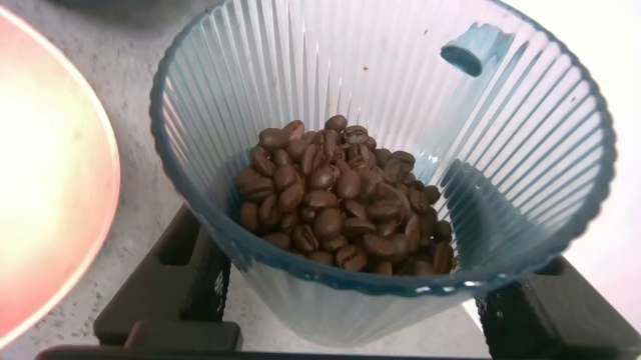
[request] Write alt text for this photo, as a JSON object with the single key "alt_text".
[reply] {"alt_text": "A translucent bluish ribbed container holding dark brown coffee beans, above a speckled grey surface, with part of a pink round dish at the left."}
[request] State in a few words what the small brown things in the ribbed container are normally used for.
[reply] Making coffee
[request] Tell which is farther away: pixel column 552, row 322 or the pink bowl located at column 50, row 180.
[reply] the pink bowl located at column 50, row 180
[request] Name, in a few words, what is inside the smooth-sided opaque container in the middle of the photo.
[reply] Coffee beans, but the container is ribbed and translucent
